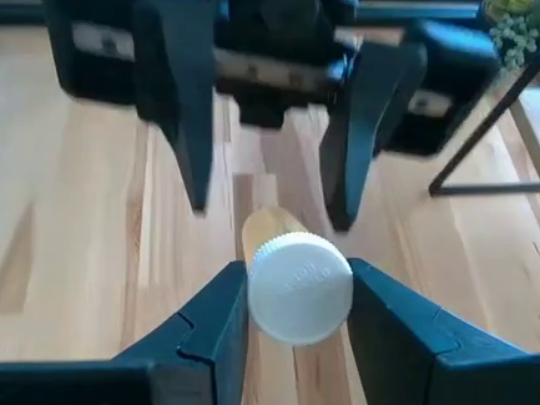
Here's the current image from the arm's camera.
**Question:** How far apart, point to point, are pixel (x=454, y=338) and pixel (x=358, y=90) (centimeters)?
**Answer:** 11 centimeters.

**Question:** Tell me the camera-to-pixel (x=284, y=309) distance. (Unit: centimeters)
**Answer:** 10 centimeters.

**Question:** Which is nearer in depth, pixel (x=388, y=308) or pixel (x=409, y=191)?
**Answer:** Pixel (x=388, y=308).

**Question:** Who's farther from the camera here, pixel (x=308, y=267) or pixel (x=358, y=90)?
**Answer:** Pixel (x=358, y=90).

